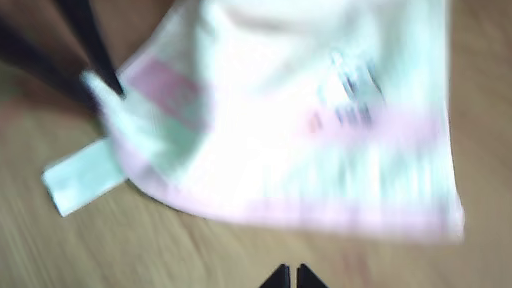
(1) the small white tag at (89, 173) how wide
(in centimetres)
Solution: 3.6
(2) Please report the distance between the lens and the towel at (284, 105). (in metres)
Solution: 0.242
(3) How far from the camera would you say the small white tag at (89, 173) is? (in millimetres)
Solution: 237
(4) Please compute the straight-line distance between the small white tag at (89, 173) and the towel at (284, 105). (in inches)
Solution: 4.3
